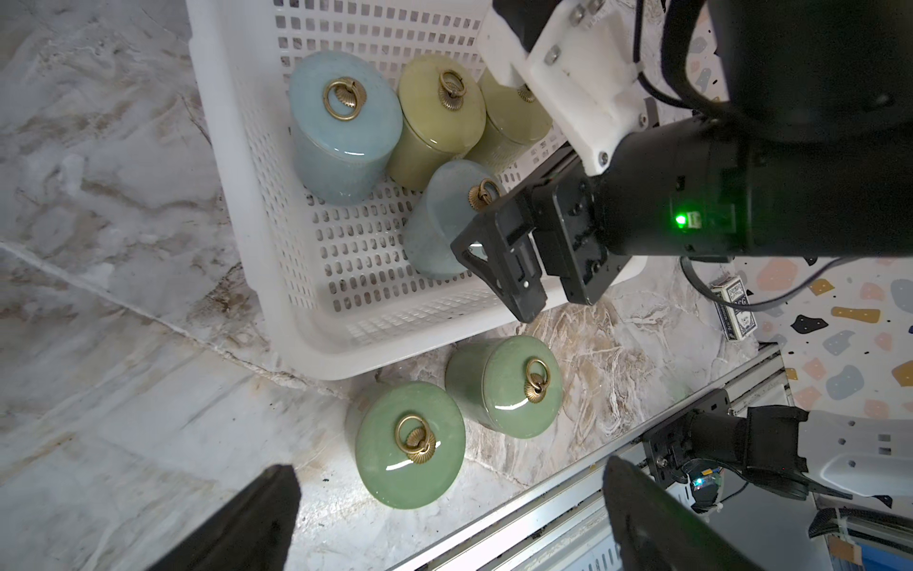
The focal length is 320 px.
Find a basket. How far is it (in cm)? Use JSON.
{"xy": [353, 312], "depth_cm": 29.6}
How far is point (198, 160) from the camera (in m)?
0.27
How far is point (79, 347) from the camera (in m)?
0.22
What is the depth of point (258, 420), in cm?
25.8
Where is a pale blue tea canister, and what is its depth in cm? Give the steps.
Location: (347, 113)
Edge pixels: (292, 131), (401, 123)
Apparent span = sqrt((401 - 292)**2 + (131 - 123)**2) = 109 px
Real span ~ 7.6 cm
Distance from the camera = focal length * real span / apparent span = 320 * 7.6 / 109 = 22.3 cm
